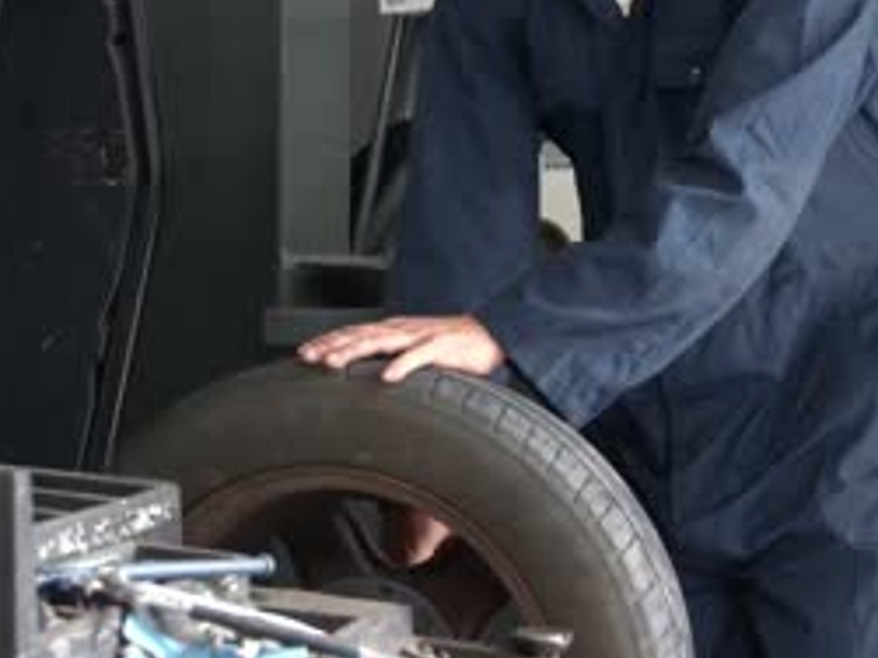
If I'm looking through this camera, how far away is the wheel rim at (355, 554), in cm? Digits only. 290.6
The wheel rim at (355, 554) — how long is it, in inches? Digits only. 15.5
